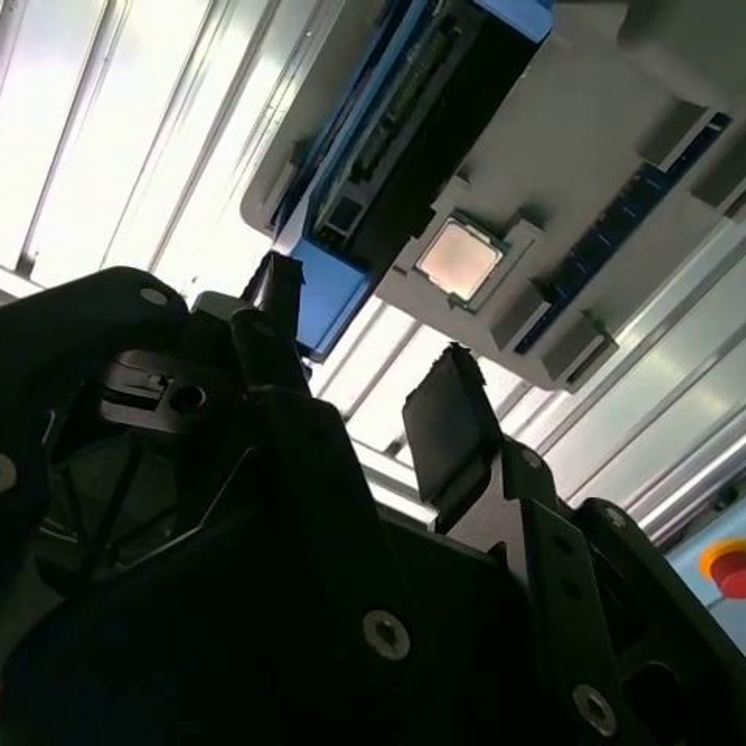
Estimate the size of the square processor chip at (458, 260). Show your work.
Real size ≈ 3.1 cm
Edges: (433, 241), (483, 279)
Size in the image = √((483 - 433)² + (279 - 241)²) = 63 px
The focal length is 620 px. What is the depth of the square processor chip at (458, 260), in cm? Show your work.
Distance from the camera = focal length · real size / size in the image = 620 · 3.1 / 63 = 30.5 cm
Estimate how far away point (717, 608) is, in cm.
41.4
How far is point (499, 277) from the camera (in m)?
0.311
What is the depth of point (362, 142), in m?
0.150
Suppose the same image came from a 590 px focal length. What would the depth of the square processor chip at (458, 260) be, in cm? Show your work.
Distance from the camera = focal length · real size / size in the image = 590 · 3.1 / 63 = 29.0 cm
